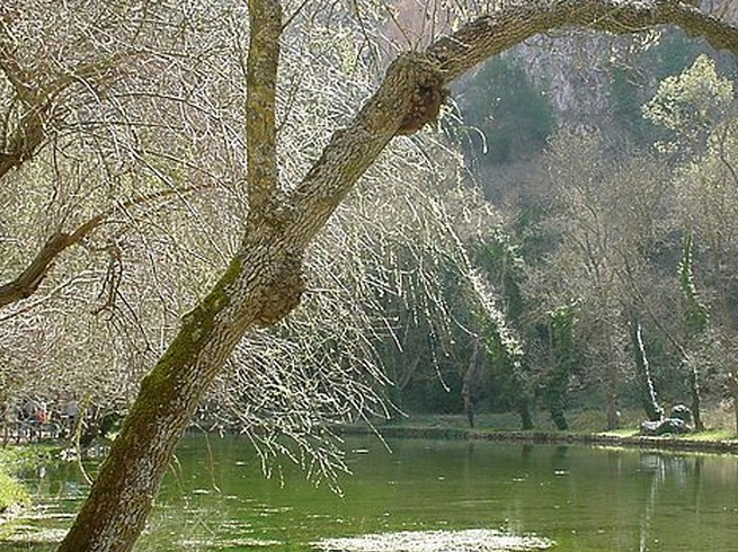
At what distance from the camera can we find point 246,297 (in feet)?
12.3

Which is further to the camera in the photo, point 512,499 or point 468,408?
point 468,408

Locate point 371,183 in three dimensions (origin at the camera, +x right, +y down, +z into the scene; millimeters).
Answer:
(13, -516, 6668)

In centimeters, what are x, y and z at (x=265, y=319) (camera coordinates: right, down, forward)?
(-33, 14, 381)

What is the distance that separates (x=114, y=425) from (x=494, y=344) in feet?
44.4

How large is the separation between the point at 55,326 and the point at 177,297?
280cm

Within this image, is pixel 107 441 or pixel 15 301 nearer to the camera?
pixel 15 301

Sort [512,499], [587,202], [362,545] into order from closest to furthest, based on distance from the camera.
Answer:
[362,545], [512,499], [587,202]

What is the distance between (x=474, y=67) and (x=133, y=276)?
375 cm

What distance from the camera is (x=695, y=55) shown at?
149 feet

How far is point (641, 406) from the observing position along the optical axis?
1517 inches

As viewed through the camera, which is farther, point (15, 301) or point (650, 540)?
point (650, 540)

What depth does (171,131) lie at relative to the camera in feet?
19.5

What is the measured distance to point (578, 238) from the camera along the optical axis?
115ft

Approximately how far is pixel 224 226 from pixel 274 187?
235 cm

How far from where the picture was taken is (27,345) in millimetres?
10484

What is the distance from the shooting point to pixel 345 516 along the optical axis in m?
14.9

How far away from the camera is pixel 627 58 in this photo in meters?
5.65

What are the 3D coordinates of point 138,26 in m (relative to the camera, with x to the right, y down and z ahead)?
(-1.19, -1.28, 6.22)

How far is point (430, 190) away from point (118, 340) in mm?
3158

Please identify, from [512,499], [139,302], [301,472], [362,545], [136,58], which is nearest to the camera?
[136,58]

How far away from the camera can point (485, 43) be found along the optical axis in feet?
13.5

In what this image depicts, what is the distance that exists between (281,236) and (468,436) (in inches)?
1345
